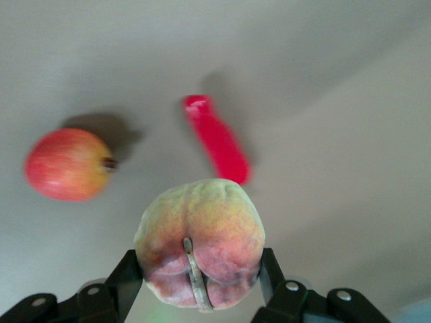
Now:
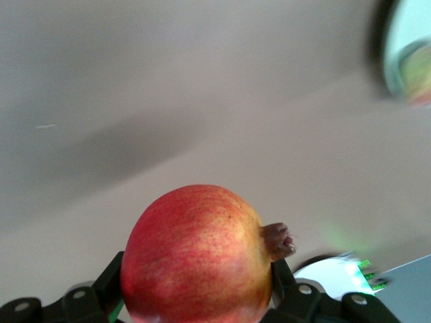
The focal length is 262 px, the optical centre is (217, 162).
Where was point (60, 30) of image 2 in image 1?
out of view
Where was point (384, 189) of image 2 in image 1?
out of view
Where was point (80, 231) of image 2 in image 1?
[300, 134]
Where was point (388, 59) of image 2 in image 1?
out of view
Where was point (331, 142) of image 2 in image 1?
out of view
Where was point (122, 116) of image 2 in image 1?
out of view
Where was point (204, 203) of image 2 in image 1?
moved
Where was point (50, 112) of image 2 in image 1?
out of view
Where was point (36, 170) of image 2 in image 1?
[274, 34]
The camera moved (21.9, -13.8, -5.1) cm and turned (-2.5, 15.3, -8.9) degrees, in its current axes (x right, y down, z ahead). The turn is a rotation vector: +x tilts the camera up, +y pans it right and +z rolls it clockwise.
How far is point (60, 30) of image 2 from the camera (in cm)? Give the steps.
Same point in image 1: out of view, so can't triangulate
Depth: about 22.4 cm
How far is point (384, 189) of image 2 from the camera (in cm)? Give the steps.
Same point in image 1: out of view, so can't triangulate
Depth: about 47.3 cm
